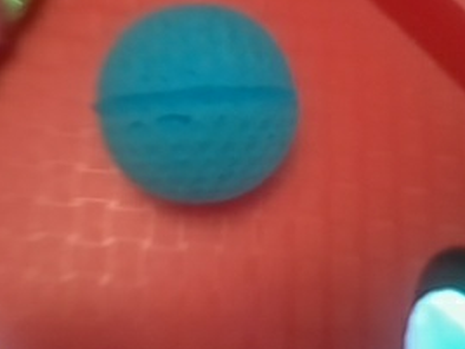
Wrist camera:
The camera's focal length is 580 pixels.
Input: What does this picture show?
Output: A blurry close-up shows a blue ball with a dimpled surface on a red textured surface, with a dark and bright pale-blue object partly visible at the lower right.
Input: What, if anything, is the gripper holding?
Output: The gripper does not appear to be holding anything.
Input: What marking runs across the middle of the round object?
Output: A horizontal seam line
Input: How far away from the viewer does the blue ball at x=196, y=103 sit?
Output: 0.100 m
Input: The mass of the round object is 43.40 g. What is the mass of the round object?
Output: 43.40 g
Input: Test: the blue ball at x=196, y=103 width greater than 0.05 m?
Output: no
